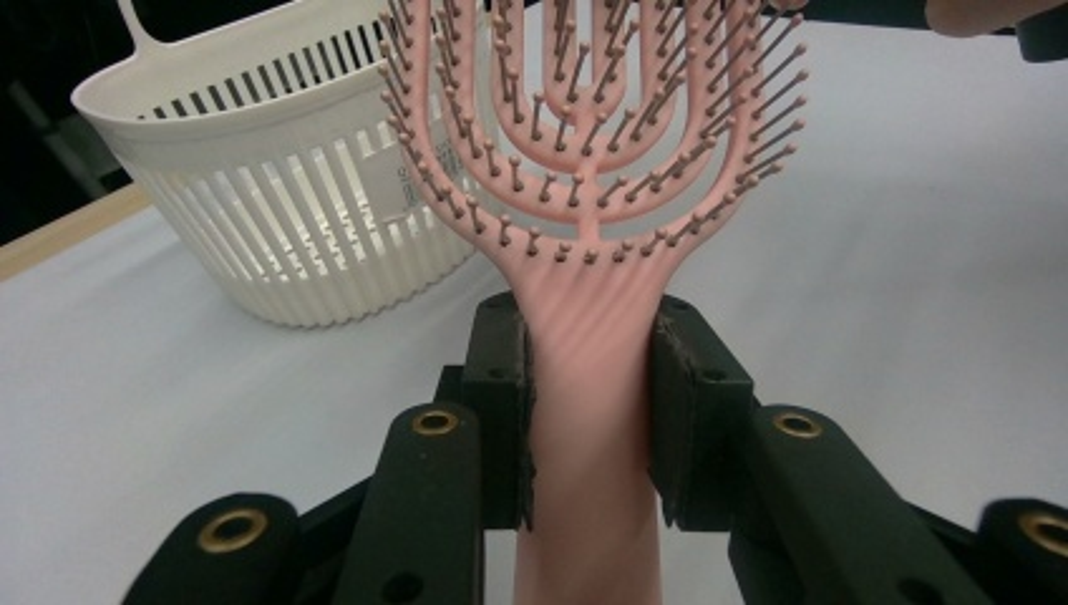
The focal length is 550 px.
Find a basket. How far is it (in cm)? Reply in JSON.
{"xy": [238, 114], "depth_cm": 16.6}
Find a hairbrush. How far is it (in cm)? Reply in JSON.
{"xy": [588, 270], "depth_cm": 8.2}
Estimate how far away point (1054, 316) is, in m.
0.205
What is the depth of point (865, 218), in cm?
25.6
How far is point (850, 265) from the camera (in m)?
0.235
